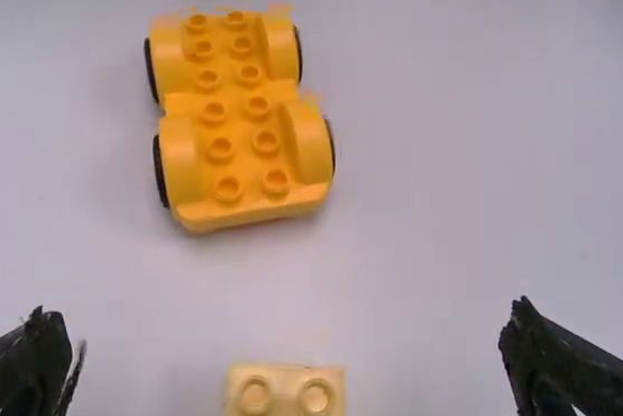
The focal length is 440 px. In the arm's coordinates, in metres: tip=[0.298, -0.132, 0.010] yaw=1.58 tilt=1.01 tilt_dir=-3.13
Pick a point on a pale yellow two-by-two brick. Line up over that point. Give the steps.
Pale yellow two-by-two brick: at (284, 406)
Spot straight below the gripper: (280, 359)
Offset right in the picture ≈ 0.001 m
Offset up in the picture ≈ -0.012 m
Picture right, in the arm's axes = (cos(yaw), sin(yaw)) = (cos(1.58), sin(1.58)) = (-0.009, 1.000)
Picture up, in the arm's axes = (-sin(yaw), cos(yaw)) = (-1.000, -0.009)
Move = offset right * picture right + offset up * picture up = 0.001 * (-0.009, 1.000) + (-0.012) * (-1.000, -0.009) = (0.012, 0.001) m
Goal = tip + move = (0.298, -0.132) + (0.012, 0.001) = (0.310, -0.131) m
Length of the move = sqrt(0.012^2 + 0.001^2) = 0.012 m
Lined up before moving (within 0.02 m)? 0.012 < 0.02, so yes
